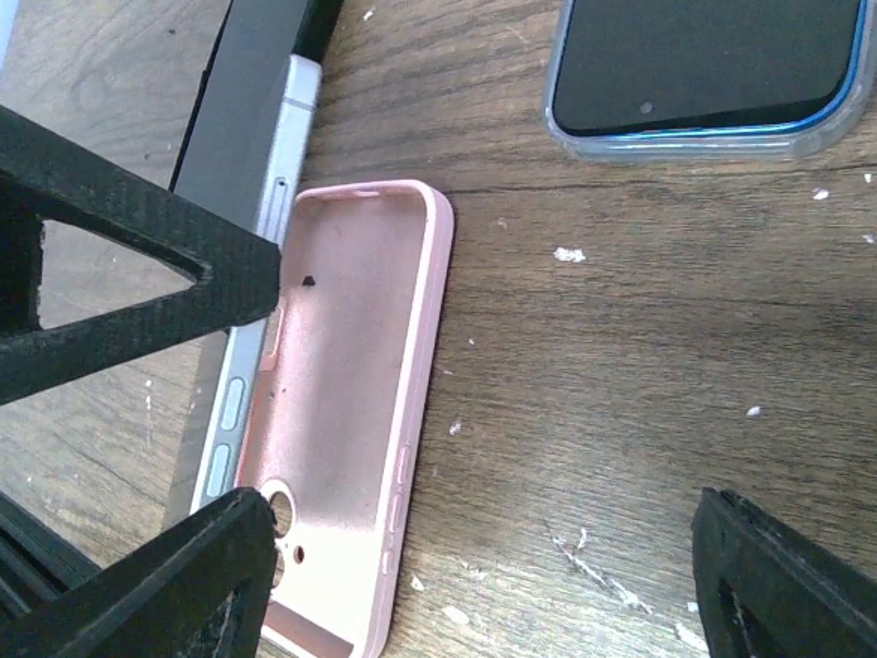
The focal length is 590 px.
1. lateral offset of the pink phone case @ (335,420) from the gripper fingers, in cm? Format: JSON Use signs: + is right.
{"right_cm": -5.1}
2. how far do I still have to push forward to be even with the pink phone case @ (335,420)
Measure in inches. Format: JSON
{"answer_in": 3.8}
